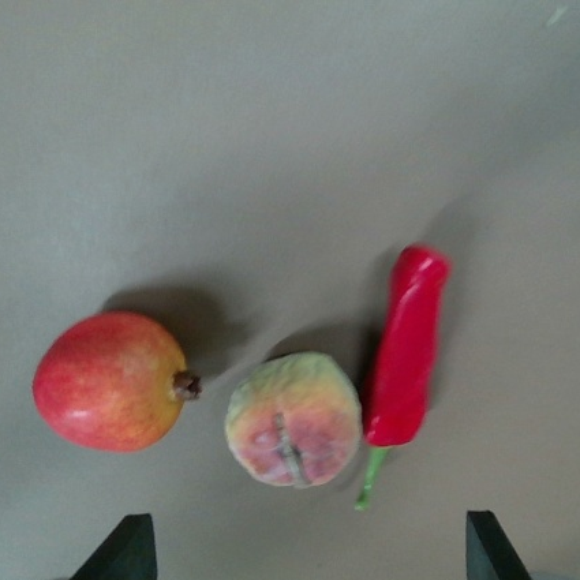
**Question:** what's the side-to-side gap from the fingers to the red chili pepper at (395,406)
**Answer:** 4.0 cm right.

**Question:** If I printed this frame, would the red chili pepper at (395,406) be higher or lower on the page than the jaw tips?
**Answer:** Higher.

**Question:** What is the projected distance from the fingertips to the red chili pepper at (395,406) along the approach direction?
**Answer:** 13.9 cm.

